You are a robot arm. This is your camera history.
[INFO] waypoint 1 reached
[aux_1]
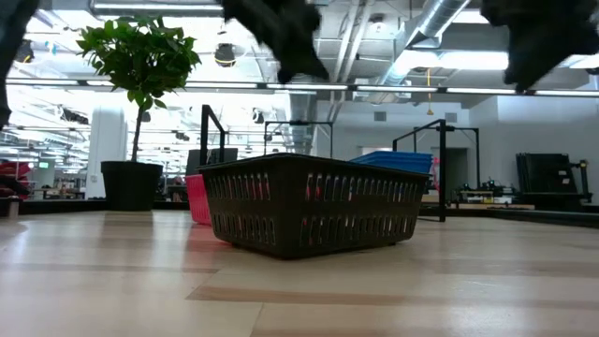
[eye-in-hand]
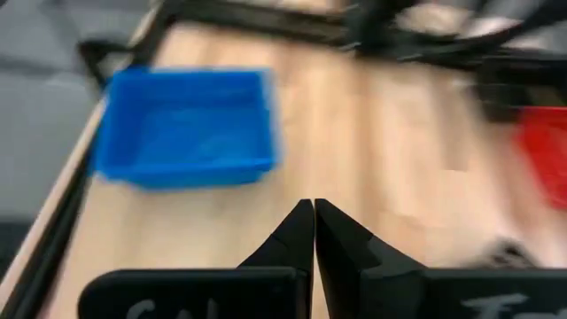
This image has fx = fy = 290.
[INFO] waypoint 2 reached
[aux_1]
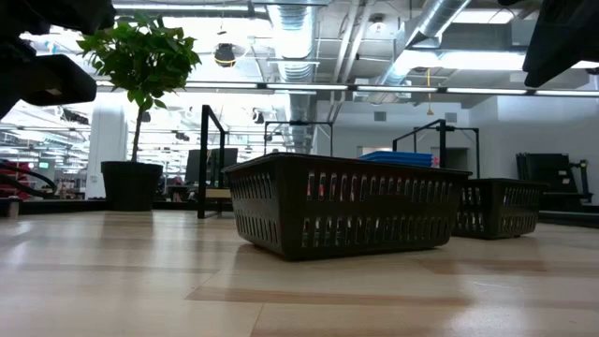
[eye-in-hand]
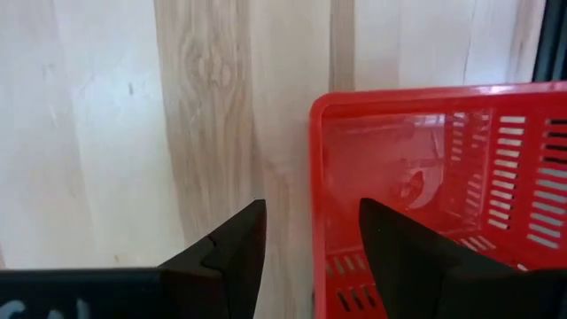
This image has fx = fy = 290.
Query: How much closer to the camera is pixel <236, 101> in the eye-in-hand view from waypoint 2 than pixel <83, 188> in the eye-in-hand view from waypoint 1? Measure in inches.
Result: 5.8 inches.
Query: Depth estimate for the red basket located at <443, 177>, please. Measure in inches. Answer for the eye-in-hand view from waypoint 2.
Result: 7.6 inches.
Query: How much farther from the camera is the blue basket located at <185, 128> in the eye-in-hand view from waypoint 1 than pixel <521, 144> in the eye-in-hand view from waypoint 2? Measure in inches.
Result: 5.3 inches.
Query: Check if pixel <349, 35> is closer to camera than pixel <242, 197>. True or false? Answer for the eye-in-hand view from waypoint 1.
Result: False.
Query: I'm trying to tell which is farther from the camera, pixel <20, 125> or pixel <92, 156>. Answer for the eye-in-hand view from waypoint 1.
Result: Pixel <20, 125>.
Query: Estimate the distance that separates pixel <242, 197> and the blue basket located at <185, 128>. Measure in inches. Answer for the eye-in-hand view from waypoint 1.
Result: 3.9 inches.
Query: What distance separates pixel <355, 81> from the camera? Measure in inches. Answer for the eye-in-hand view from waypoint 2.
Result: 6.7 inches.
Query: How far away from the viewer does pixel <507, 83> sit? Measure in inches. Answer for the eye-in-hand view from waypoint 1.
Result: 20.6 inches.
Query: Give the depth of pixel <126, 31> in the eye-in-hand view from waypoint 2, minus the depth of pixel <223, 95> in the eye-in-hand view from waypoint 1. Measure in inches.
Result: -7.1 inches.
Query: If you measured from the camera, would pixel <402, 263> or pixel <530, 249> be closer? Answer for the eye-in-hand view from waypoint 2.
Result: Pixel <402, 263>.
